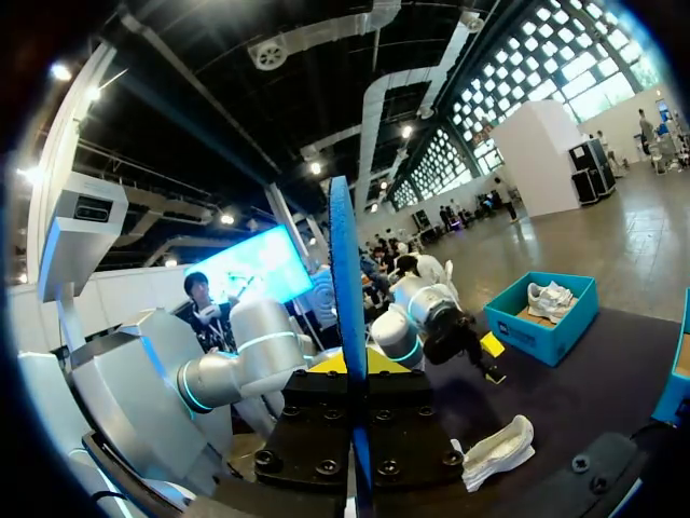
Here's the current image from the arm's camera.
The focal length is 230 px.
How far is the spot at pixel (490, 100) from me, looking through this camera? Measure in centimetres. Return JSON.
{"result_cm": 435.4}
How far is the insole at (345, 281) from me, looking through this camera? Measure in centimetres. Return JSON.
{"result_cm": 8.0}
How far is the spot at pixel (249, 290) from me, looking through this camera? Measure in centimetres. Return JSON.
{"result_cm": 176.2}
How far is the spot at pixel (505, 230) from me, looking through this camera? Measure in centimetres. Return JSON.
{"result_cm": 500.1}
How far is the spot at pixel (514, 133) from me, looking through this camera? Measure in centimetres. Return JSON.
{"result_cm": 385.2}
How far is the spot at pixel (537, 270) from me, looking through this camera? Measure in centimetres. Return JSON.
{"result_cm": 244.6}
